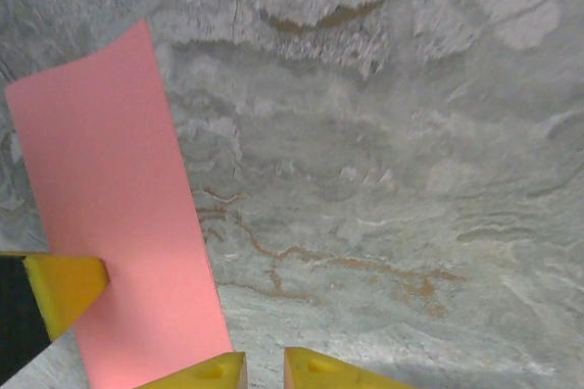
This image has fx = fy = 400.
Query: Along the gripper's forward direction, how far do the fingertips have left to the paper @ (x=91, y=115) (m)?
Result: 0.122 m.
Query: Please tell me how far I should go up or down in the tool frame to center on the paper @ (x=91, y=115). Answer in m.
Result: Up by 0.035 m.
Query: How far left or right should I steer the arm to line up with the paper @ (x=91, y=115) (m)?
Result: Left by 0.081 m.
